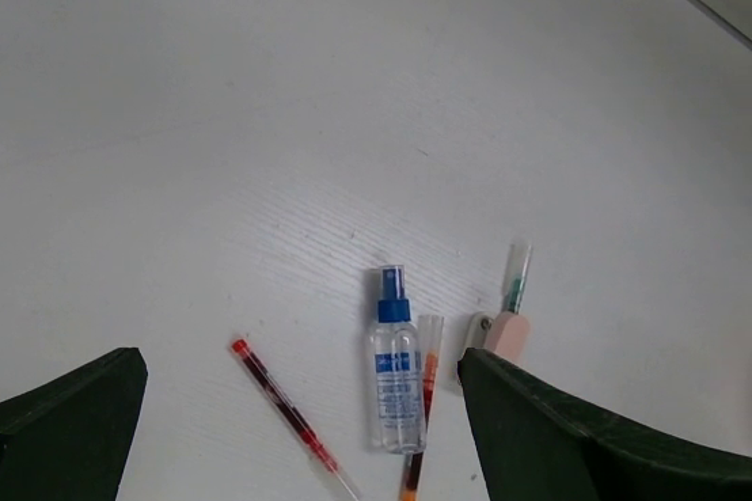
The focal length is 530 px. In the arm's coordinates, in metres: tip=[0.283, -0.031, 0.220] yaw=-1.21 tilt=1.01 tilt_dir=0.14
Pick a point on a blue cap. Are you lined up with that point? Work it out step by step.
Blue cap: at (392, 310)
Going straight down, the gripper lands at: (212, 350)
Gap right in the image: about 0.120 m
Gap up in the image: about 0.026 m
Image right, in the arm's axes = (cos(yaw), sin(yaw)) = (cos(-1.21), sin(-1.21)) = (0.353, -0.936)
Image up, in the arm's axes = (-sin(yaw), cos(yaw)) = (0.936, 0.353)
Move = gap right * image right + gap up * image up = 0.120 * (0.353, -0.936) + 0.026 * (0.936, 0.353) = (0.067, -0.103) m
Goal = tip + move = (0.283, -0.031) + (0.067, -0.103) = (0.350, -0.134) m
Length of the move = sqrt(0.067^2 + (-0.103)^2) = 0.123 m
Lined up (within 0.02 m)? 0.123 >= 0.02, so no
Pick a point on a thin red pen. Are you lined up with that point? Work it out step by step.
Thin red pen: at (242, 348)
Going straight down, the gripper lands at: (212, 350)
Gap right in the image: about 0.019 m
Gap up in the image: about 0.001 m
Image right, in the arm's axes = (cos(yaw), sin(yaw)) = (cos(-1.21), sin(-1.21)) = (0.353, -0.936)
Image up, in the arm's axes = (-sin(yaw), cos(yaw)) = (0.936, 0.353)
Move = gap right * image right + gap up * image up = 0.019 * (0.353, -0.936) + 0.001 * (0.936, 0.353) = (0.008, -0.017) m
Goal = tip + move = (0.283, -0.031) + (0.008, -0.017) = (0.291, -0.048) m
Length of the move = sqrt(0.008^2 + (-0.017)^2) = 0.019 m
Lined up (within 0.02 m)? 0.019 < 0.02, so yes
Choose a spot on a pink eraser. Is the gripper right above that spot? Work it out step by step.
Pink eraser: at (511, 327)
Going straight down, the gripper lands at: (212, 350)
Gap right in the image: about 0.206 m
Gap up in the image: about 0.014 m
Image right, in the arm's axes = (cos(yaw), sin(yaw)) = (cos(-1.21), sin(-1.21)) = (0.353, -0.936)
Image up, in the arm's axes = (-sin(yaw), cos(yaw)) = (0.936, 0.353)
Move = gap right * image right + gap up * image up = 0.206 * (0.353, -0.936) + 0.014 * (0.936, 0.353) = (0.086, -0.188) m
Goal = tip + move = (0.283, -0.031) + (0.086, -0.188) = (0.369, -0.219) m
Length of the move = sqrt(0.086^2 + (-0.188)^2) = 0.207 m
Lined up (within 0.02 m)? 0.207 >= 0.02, so no
